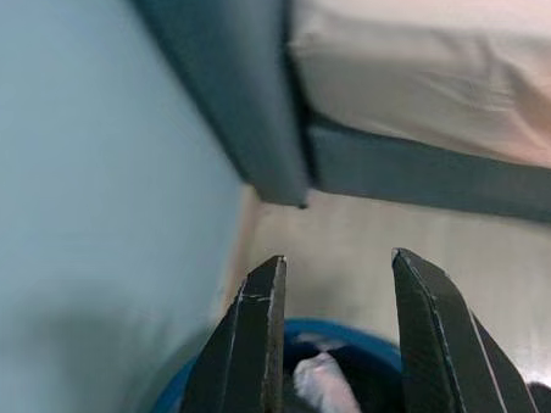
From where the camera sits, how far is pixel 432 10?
0.409 metres

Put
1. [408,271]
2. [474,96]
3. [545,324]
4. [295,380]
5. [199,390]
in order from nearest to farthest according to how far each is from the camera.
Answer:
[199,390], [408,271], [474,96], [295,380], [545,324]

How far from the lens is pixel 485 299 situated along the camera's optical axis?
69.1cm

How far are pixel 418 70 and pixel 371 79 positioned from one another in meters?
0.043

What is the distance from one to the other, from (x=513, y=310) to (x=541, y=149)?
1.052 feet

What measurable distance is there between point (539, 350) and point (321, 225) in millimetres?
346

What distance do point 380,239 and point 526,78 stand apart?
395 mm

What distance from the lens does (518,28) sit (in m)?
0.385

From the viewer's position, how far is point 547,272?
690 mm

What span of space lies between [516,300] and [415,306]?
676 millimetres

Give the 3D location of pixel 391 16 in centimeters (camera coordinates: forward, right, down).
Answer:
(41.5, 9.7, -15.9)

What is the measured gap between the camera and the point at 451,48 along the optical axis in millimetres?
400

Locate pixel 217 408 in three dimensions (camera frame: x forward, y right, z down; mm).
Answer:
(71, -8, 29)

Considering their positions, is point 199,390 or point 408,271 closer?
point 199,390

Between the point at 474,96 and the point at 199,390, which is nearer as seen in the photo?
the point at 199,390

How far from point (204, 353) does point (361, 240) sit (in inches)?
27.40

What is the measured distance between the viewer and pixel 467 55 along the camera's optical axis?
0.398 metres

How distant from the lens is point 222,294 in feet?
2.286

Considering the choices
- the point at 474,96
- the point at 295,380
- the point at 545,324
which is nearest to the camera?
the point at 474,96

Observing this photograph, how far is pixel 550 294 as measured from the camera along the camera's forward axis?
0.679 meters

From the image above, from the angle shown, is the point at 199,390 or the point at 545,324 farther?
the point at 545,324

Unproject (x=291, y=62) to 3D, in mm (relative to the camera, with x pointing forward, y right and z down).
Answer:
(481, 16, -139)

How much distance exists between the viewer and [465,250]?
0.724m
